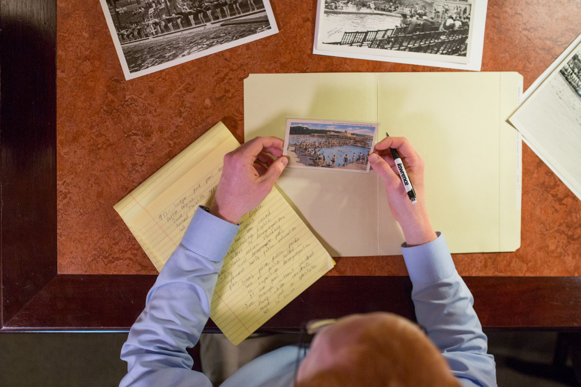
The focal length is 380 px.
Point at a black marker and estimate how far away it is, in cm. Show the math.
Location: (403, 174)
Endpoints: (385, 131), (415, 203)
Apparent size = sqrt((415 - 385)**2 + (203 - 131)**2) = 78 px
Physical size ~ 11.7 cm
Distance = focal length * physical size / apparent size = 380 * 11.7 / 78 = 57.0 cm
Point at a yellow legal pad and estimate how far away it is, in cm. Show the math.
Location: (253, 249)
Endpoints: (155, 173), (295, 296)
Apparent size = sqrt((295 - 155)**2 + (296 - 173)**2) = 186 px
Physical size ~ 30.2 cm
Distance = focal length * physical size / apparent size = 380 * 30.2 / 186 = 61.7 cm
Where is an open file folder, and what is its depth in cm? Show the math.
Location: (430, 128)
Endpoints: (244, 123), (518, 177)
Apparent size = sqrt((518 - 244)**2 + (177 - 123)**2) = 279 px
Physical size ~ 46.0 cm
Distance = focal length * physical size / apparent size = 380 * 46.0 / 279 = 62.7 cm
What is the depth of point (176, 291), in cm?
54.1
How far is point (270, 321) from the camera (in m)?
0.604
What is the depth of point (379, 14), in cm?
60.8
